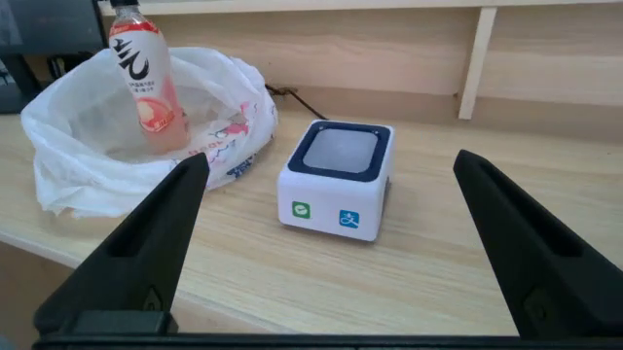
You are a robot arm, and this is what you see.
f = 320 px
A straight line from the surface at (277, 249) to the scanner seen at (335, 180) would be 8.7 cm long.
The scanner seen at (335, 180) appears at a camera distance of 28.8 cm.
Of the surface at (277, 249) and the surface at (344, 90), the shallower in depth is the surface at (277, 249).
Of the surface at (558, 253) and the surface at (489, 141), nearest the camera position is the surface at (558, 253).
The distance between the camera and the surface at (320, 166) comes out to 30.8 cm.
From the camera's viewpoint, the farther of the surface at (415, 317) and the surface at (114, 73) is the surface at (114, 73).
